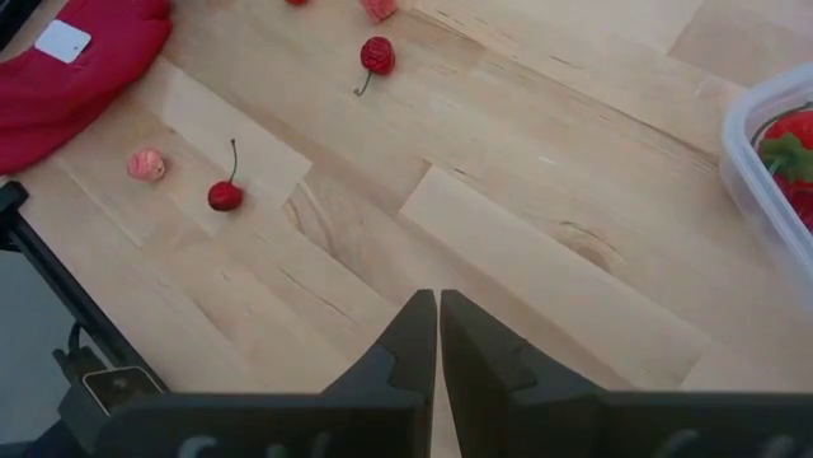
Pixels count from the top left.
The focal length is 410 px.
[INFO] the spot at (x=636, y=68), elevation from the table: 0.0cm
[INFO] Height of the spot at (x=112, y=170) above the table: 0.0cm
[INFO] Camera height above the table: 26.2cm
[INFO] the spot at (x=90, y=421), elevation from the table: 5.4cm
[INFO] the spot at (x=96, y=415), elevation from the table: 5.5cm
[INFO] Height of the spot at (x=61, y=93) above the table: 4.0cm
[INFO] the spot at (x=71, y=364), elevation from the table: 4.2cm
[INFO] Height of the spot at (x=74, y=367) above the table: 4.4cm
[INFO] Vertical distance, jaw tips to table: 15.3cm
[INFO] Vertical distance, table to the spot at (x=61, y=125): 1.6cm
